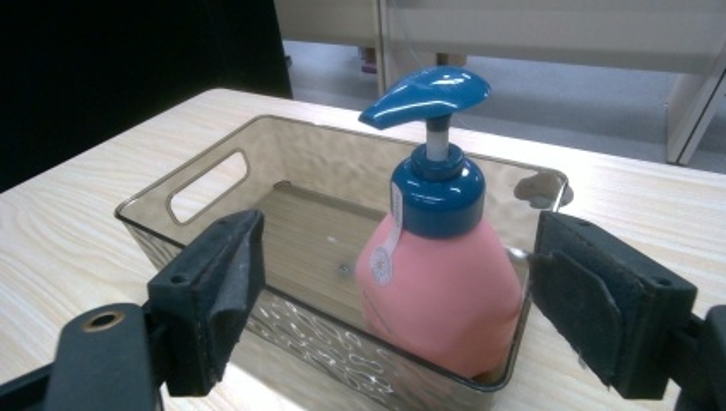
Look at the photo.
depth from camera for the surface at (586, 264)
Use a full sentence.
As far as I can tell, the surface at (586, 264) is 7.8 cm from the camera.

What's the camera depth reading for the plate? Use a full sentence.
I can't spot any plate.

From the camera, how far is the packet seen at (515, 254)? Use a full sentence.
I don't see any packet in this image.

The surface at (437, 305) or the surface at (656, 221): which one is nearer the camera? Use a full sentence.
Of the surface at (437, 305) and the surface at (656, 221), the shallower in depth is the surface at (437, 305).

